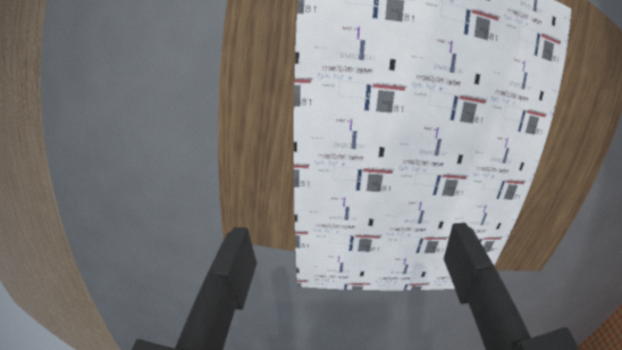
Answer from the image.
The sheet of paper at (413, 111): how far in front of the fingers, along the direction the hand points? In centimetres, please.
Approx. 8.1 centimetres.

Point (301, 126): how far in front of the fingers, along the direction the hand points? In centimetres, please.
Approx. 8.2 centimetres.

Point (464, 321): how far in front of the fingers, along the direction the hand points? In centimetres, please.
Approx. 8.4 centimetres.

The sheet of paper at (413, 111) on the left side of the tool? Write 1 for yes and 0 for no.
0

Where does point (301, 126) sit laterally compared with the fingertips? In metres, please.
0.033 metres left.

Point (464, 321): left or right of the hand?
Right.

